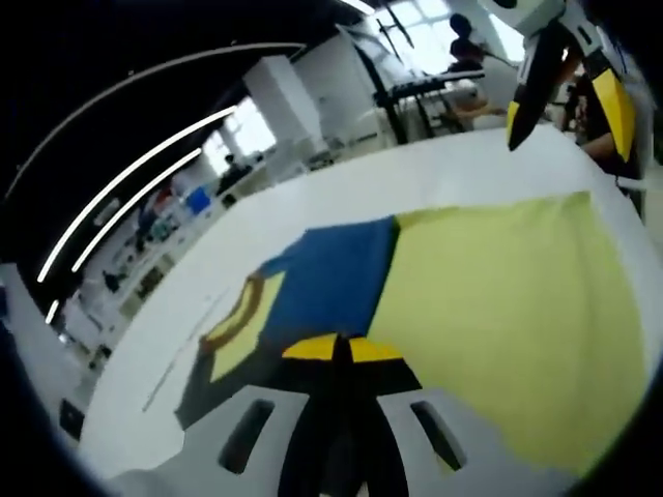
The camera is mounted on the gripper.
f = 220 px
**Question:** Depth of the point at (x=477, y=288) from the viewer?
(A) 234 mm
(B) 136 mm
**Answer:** B

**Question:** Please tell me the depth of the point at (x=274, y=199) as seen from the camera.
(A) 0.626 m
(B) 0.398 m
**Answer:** A

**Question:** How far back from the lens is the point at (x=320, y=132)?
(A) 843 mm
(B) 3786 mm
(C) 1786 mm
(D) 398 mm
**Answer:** B

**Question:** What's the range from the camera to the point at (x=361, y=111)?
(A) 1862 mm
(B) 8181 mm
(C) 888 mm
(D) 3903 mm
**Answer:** D

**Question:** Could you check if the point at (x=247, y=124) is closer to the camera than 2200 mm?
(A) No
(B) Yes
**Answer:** A

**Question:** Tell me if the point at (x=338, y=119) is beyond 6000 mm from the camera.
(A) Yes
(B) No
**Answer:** B

